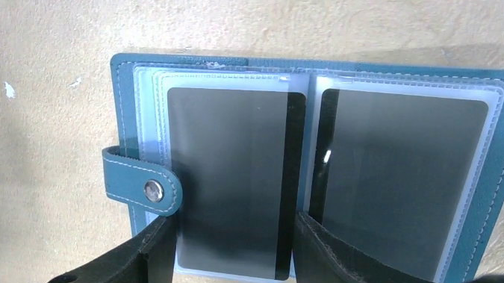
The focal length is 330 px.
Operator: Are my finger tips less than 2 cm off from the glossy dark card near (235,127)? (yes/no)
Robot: no
